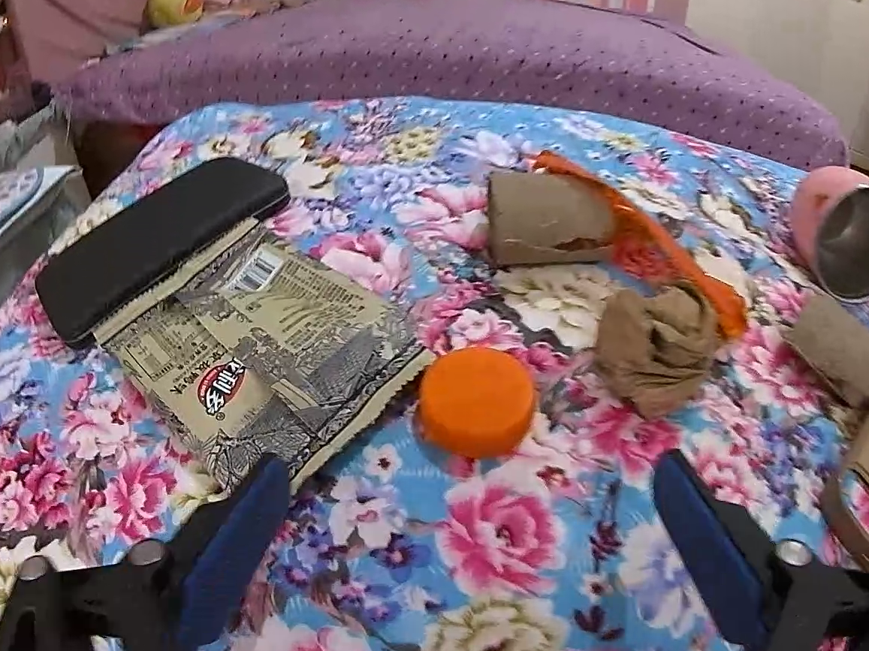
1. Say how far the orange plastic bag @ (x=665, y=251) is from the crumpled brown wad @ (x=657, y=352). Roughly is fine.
Best guess: 5 cm.
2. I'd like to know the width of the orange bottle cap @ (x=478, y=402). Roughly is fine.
Looks like 4 cm.
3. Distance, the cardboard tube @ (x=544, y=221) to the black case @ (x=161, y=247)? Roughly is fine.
Roughly 19 cm in a straight line.
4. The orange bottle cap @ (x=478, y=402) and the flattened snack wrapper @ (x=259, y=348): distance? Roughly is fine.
Close to 8 cm.
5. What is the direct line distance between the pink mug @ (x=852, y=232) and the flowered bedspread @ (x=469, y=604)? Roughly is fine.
Just about 32 cm.
